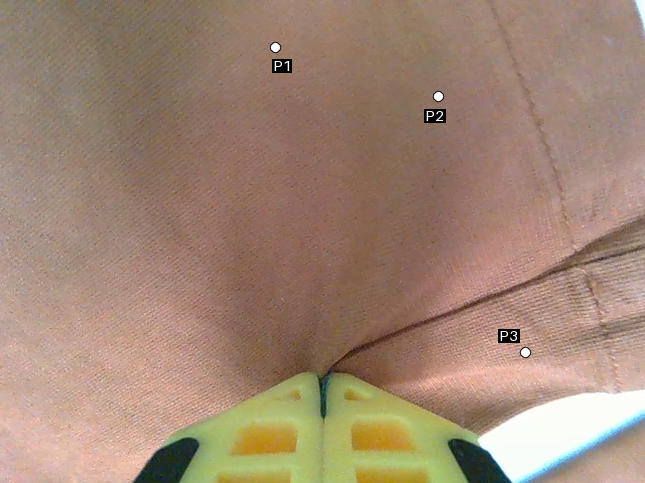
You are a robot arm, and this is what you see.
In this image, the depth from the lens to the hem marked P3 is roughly 8.4 centimetres.
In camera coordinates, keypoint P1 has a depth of 7.3 centimetres.
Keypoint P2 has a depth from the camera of 7.5 centimetres.
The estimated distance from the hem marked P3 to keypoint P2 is 5.6 centimetres.
